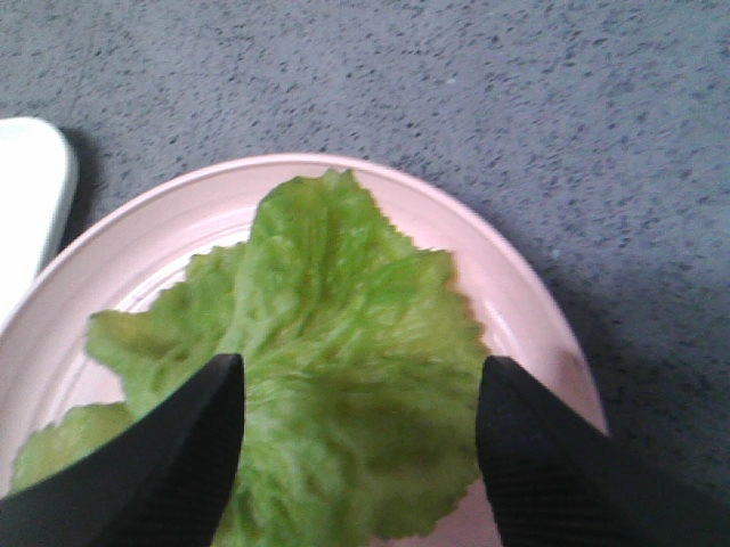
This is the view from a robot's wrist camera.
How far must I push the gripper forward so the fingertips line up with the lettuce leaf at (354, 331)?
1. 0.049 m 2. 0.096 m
1
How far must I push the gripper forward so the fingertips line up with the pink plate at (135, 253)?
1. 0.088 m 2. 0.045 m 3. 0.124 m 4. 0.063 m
1
